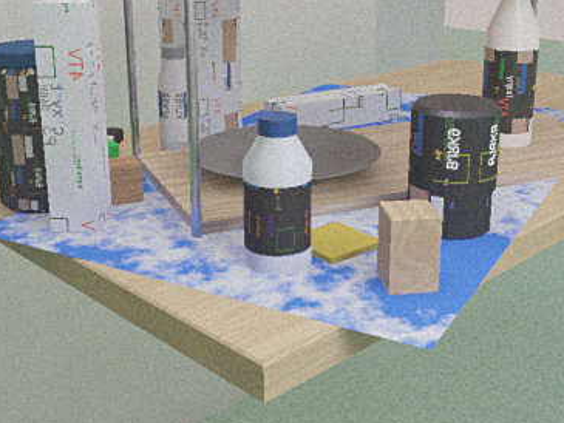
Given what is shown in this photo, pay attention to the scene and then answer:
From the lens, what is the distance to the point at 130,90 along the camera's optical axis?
864 mm

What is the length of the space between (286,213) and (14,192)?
0.28 meters

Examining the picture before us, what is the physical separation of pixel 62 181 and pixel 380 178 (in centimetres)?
30.2

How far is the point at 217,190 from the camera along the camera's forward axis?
785 mm

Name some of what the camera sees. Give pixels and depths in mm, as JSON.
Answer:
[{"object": "block", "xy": [125, 181], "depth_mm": 778}, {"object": "bottle", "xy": [277, 198], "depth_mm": 618}, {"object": "tile", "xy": [340, 243], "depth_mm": 683}]

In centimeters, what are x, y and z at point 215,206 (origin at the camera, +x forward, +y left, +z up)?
(74.7, 5.9, 0.5)

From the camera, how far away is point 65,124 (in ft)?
2.25

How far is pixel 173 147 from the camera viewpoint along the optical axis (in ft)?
3.05

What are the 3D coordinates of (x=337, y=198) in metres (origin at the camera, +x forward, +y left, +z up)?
(0.764, -0.050, 0.012)

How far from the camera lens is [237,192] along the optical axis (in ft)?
2.56

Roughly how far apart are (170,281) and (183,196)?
6.07 inches

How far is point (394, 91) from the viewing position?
1.06 metres

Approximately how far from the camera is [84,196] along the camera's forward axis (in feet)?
2.32

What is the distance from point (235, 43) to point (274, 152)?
1.281 feet

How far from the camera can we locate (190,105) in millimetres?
668
